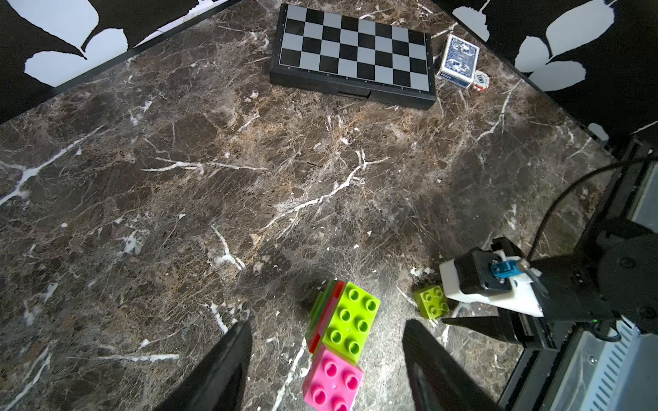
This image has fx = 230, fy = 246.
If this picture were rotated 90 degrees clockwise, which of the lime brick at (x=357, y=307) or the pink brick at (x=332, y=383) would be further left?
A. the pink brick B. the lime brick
A.
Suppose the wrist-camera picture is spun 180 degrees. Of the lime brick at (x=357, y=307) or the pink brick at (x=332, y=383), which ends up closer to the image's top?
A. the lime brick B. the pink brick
B.
